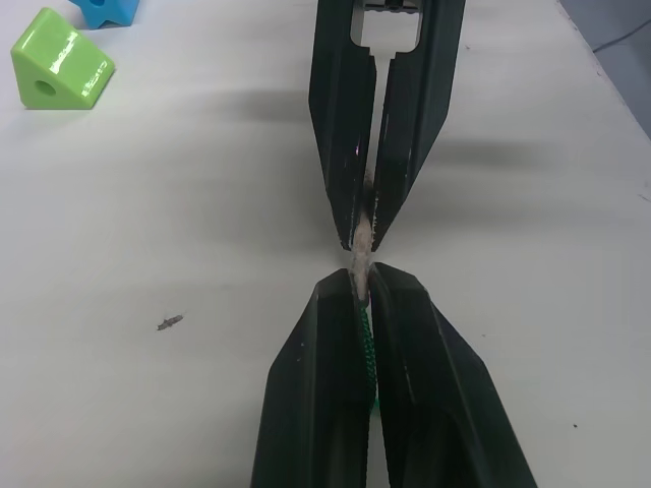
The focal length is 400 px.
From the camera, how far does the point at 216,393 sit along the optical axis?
0.328 feet

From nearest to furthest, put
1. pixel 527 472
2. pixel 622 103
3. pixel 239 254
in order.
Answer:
pixel 527 472, pixel 239 254, pixel 622 103

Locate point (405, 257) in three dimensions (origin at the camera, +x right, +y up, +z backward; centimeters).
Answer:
(2.3, -0.4, -11.6)

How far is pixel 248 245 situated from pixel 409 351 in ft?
0.23

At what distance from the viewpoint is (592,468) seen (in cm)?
8.5

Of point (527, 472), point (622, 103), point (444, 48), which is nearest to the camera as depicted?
point (527, 472)

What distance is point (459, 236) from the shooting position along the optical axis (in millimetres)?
119

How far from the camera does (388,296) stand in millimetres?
77

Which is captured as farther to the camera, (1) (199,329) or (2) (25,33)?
(2) (25,33)

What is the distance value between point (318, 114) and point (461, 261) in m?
0.06

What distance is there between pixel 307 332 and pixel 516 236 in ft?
0.26

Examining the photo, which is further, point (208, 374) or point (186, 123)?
point (186, 123)

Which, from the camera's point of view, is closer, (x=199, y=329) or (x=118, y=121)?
(x=199, y=329)

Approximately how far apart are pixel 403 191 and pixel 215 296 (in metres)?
0.06

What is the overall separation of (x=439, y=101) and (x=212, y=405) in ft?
0.30

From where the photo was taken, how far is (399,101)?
9.5cm

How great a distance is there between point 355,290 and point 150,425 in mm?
61

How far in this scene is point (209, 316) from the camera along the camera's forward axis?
0.11 m

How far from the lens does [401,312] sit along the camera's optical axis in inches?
2.84

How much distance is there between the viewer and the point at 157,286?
0.391ft

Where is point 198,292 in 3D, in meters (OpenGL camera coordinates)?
(-0.037, -0.014, -0.117)

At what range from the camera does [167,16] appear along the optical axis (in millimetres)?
217

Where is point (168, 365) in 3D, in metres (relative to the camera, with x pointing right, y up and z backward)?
(-0.041, -0.032, -0.105)
